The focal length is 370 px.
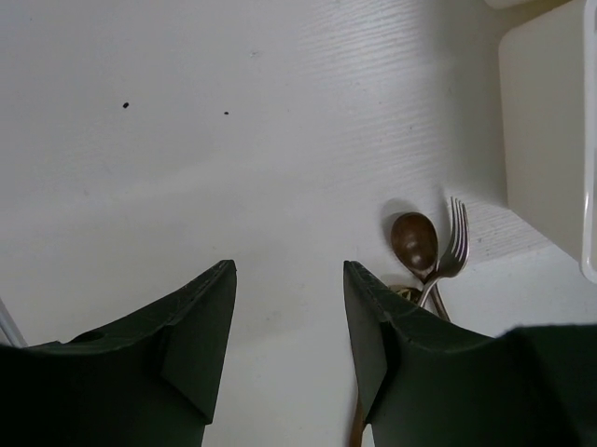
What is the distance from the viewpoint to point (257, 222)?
10.55 inches

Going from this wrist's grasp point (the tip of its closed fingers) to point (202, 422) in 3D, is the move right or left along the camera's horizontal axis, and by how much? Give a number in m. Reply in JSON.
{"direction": "left", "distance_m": 0.022}

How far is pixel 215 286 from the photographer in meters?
0.117

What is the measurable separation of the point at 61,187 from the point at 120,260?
66 mm

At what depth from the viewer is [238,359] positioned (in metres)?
0.302

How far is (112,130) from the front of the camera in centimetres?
24.8

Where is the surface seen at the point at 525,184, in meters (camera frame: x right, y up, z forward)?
(0.142, 0.028, 0.229)

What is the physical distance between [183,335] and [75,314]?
0.845ft

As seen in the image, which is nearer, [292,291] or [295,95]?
[295,95]

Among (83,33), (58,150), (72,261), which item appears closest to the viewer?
(83,33)

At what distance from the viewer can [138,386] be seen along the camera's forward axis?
2.49 inches

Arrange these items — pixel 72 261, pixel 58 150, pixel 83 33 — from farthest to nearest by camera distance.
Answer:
1. pixel 72 261
2. pixel 58 150
3. pixel 83 33

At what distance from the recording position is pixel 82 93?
0.241 meters

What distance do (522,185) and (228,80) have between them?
20.4 cm

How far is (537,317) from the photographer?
294 mm

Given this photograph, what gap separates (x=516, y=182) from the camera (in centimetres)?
24.3

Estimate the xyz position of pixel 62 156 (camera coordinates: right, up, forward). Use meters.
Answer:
(-0.168, 0.050, 0.253)

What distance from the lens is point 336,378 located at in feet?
1.013

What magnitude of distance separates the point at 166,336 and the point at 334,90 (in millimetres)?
208

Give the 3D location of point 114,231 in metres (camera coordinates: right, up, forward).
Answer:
(-0.139, -0.002, 0.269)

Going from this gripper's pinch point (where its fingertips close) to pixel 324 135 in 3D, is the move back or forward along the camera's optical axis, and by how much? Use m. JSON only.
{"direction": "forward", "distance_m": 0.102}

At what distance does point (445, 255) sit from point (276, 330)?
0.144 m

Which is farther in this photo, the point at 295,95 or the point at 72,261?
the point at 72,261

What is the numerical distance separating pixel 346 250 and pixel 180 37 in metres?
0.183

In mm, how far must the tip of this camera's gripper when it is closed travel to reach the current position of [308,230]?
122

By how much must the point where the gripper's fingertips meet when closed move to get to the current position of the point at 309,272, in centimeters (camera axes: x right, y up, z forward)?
(1.2, -1.7, 13.1)

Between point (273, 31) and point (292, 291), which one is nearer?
point (273, 31)
